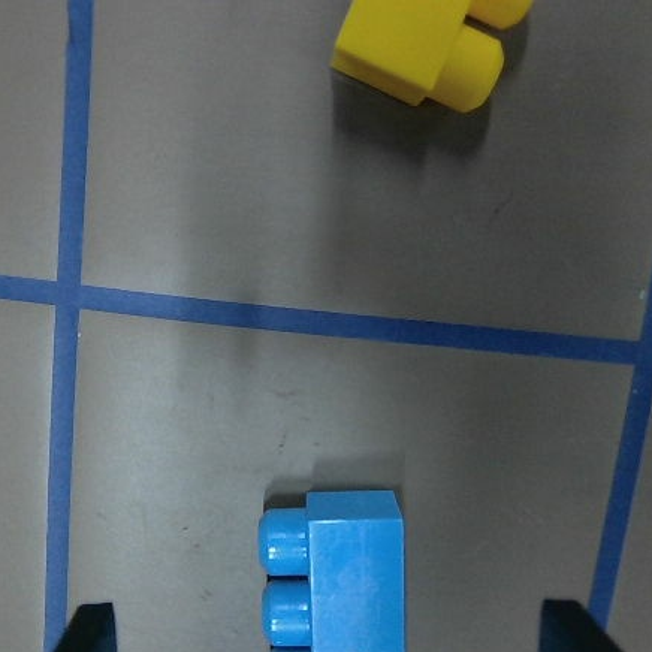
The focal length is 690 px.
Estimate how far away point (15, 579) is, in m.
0.312
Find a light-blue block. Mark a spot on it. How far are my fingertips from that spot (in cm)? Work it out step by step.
Where the fingertips would meet: pixel (331, 610), depth ≈ 16.0 cm
Light-blue block: pixel (331, 554), depth ≈ 27.5 cm
Ahead = object depth - fingertip depth = 27.5 - 16.0 = 11.5 cm
Right of the fingertips ≈ 0.9 cm
Down from the fingertips ≈ 1.9 cm
Total distance = √(ahead² + right² + down²) = √(11.5² + 0.9² + 1.9²) = 11.7 cm
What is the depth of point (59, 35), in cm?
26.7
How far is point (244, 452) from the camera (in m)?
0.299
